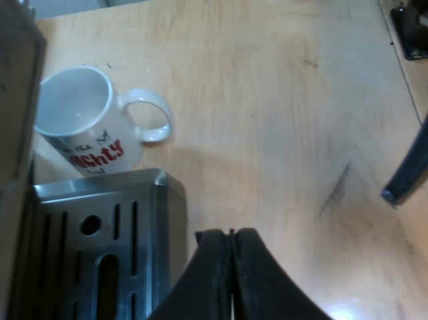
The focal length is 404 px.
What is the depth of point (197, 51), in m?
0.503
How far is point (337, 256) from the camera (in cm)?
36.5
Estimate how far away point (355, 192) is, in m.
0.390
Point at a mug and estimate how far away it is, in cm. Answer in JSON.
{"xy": [75, 115], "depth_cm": 42.0}
